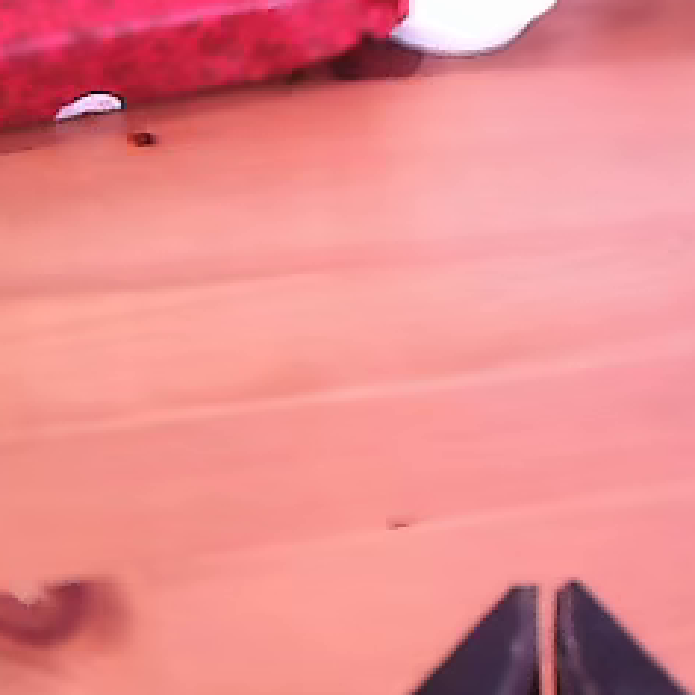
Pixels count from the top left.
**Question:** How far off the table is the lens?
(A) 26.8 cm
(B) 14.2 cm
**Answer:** (A)

